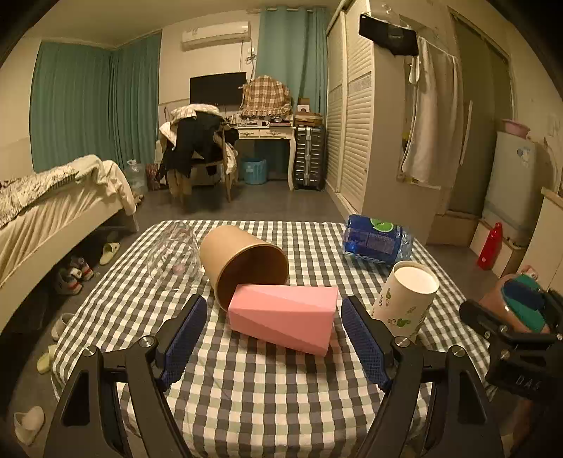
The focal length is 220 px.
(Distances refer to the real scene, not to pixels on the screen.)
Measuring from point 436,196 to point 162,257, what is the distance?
161.2 centimetres

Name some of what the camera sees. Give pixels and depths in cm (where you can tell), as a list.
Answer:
- pink faceted cup [283,317]: 17.6 cm
- bed [52,211]
- wardrobe [355,123]: 143.8 cm
- clear glass [174,255]
- brown paper cup [242,261]

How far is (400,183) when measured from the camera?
116.0cm

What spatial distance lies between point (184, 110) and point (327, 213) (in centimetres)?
145.2

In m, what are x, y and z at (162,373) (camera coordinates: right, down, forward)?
(-0.038, 0.045, 0.058)

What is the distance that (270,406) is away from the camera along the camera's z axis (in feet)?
0.476

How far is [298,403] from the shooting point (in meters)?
0.147

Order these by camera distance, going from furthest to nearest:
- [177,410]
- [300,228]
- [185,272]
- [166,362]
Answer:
1. [300,228]
2. [185,272]
3. [177,410]
4. [166,362]

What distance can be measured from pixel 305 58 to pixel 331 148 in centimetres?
127.4

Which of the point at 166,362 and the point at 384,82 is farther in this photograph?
the point at 384,82

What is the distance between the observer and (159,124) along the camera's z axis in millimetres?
2465

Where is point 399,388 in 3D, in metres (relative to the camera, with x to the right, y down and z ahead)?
(0.039, 0.046, 0.047)

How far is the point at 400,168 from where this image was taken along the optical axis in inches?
43.99

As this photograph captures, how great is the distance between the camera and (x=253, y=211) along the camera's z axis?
1849 mm

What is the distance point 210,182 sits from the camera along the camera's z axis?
238.1cm

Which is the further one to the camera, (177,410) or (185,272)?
(185,272)

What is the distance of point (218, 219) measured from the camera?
1.707 meters

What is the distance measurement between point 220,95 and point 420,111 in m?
2.261
